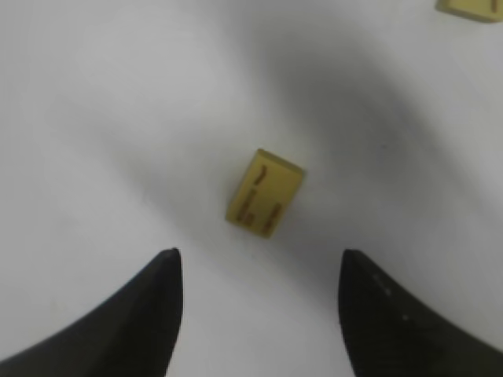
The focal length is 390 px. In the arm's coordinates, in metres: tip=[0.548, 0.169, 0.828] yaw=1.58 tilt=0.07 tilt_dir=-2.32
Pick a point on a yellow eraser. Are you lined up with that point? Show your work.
Yellow eraser: at (268, 188)
Where the gripper would land: (262, 211)
Gap right in the image ≈ 0.002 m
Gap up in the image ≈ 0.010 m
Image right, in the arm's axes = (cos(yaw), sin(yaw)) = (cos(1.58), sin(1.58)) = (-0.009, 1.000)
Image up, in the arm's axes = (-sin(yaw), cos(yaw)) = (-1.000, -0.009)
Move = gap right × image right + gap up × image up = 0.002 × (-0.009, 1.000) + 0.010 × (-1.000, -0.009) = (-0.010, 0.002) m
Target = tip + move = (0.548, 0.169) + (-0.010, 0.002) = (0.538, 0.171) m
Distance to move = √((-0.010)² + 0.002²) = 0.010 m
Lined up (within 0.02 m)? 0.010 < 0.02, so yes
